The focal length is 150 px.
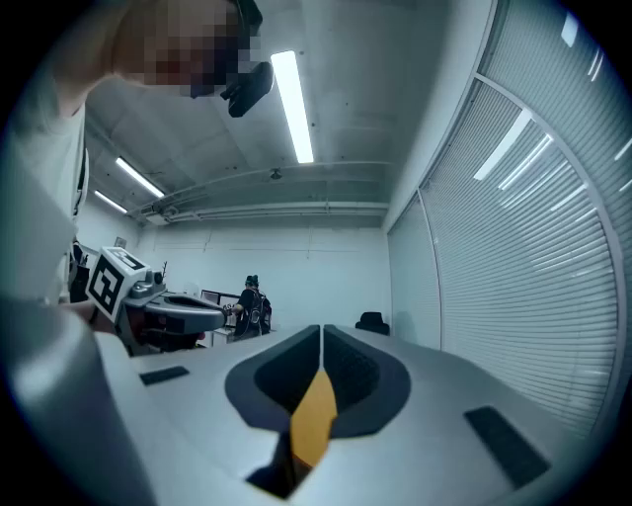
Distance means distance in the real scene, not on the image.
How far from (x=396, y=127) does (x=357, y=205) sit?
1.287 metres

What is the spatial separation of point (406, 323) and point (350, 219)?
6.572ft

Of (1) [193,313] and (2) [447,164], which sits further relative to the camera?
(2) [447,164]

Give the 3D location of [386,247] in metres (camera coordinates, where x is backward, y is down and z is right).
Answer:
(-2.355, -0.069, 1.114)

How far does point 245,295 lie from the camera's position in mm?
1580

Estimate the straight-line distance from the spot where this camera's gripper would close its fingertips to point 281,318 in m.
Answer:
2.563

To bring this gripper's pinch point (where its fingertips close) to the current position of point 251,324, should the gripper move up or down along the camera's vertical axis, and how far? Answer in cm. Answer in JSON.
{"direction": "down", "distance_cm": 71.7}

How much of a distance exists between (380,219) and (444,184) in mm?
1826

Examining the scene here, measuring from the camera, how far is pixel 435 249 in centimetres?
106.4

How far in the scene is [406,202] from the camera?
5.073 ft

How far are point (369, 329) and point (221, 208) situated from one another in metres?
3.372

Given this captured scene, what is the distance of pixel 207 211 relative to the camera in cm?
259.8

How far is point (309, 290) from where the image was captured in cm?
245.8

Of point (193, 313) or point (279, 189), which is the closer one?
point (193, 313)

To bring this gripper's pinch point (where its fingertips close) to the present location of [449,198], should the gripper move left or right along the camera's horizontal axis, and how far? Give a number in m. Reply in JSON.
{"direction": "right", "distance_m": 0.976}

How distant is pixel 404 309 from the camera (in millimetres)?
1591

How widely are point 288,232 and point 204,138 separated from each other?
2530 millimetres

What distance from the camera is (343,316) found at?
7.436 ft

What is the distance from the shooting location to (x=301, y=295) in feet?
8.014

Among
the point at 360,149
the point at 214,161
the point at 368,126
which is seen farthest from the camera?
the point at 214,161

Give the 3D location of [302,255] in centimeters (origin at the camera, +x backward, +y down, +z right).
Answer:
(-266.6, 6.8, -30.5)

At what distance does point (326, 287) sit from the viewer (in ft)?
8.021

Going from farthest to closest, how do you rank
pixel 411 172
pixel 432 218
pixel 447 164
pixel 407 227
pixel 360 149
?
pixel 360 149 > pixel 407 227 > pixel 411 172 > pixel 432 218 > pixel 447 164

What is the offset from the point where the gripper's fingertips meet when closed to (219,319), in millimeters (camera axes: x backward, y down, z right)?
(-54, 34, -121)

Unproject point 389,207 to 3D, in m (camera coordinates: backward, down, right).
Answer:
(-2.182, -0.708, 1.107)

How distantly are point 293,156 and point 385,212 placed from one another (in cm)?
197.1
